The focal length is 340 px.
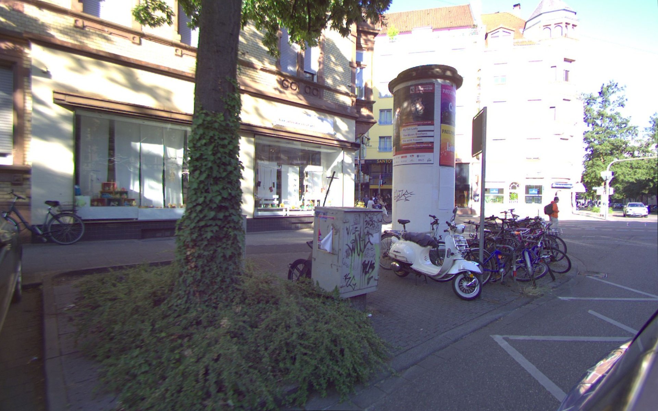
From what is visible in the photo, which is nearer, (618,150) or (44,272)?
(44,272)

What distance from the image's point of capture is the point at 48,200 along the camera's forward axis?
7.65m

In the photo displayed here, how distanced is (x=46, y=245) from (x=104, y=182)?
201 cm

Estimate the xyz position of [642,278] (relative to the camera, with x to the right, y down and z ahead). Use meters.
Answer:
(6.28, 1.47, 6.72)

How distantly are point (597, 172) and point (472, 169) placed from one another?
1423 inches

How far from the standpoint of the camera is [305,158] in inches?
728

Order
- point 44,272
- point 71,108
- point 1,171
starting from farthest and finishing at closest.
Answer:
point 71,108 → point 1,171 → point 44,272

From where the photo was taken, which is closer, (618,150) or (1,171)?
(1,171)

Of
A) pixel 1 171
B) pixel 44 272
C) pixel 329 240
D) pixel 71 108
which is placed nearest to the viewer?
pixel 329 240

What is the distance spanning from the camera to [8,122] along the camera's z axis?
766 centimetres

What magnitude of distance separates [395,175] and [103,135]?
25.1 ft

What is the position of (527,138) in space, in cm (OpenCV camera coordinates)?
(1912, -571, 3208)

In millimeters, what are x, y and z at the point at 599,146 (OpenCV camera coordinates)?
(44622, -8554, 55235)

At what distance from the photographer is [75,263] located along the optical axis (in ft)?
19.6

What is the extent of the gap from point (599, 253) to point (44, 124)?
14704 mm

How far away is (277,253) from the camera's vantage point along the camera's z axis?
7880mm

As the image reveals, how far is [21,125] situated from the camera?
25.1 ft

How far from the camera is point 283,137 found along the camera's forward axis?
39.6 ft

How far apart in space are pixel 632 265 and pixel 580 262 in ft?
3.21

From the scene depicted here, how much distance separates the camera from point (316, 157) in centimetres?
1561

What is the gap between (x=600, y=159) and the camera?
178ft

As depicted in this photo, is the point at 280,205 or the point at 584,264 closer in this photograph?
the point at 584,264

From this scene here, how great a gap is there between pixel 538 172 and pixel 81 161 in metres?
35.1
